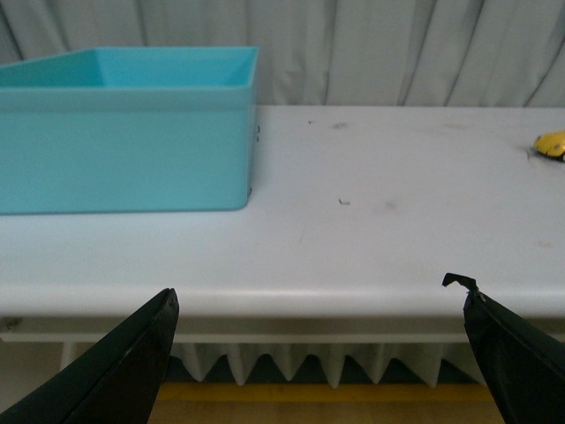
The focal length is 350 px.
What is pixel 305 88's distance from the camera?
0.614 m

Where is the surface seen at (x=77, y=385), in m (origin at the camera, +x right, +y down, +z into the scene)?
(-0.038, 0.031, 0.064)

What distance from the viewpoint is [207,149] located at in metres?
0.307

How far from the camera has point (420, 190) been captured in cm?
40.1

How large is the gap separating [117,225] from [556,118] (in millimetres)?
740

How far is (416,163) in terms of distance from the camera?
1.537ft

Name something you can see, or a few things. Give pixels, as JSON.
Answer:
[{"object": "teal bin", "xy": [124, 133]}]

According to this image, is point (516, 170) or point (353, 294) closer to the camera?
point (353, 294)

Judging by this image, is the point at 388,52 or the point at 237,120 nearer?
the point at 237,120

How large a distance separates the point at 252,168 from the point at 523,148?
399mm

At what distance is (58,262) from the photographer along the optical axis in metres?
0.282

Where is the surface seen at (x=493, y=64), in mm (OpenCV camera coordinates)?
(363, -262, 601)

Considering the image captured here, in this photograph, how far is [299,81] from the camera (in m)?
0.608

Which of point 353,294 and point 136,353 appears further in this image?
point 353,294

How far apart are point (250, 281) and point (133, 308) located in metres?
0.085

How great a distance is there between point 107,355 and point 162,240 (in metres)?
0.243

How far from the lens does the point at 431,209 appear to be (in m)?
0.365

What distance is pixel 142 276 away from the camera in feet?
0.886
